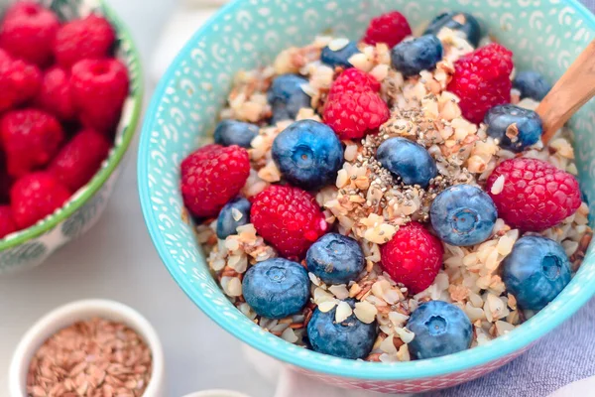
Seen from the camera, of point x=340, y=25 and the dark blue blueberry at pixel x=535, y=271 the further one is point x=340, y=25.
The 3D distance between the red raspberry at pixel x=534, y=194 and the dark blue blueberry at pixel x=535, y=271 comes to 1.8cm.
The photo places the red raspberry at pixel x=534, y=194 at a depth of 23.1cm.
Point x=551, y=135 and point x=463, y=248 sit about 3.8cm from each other.
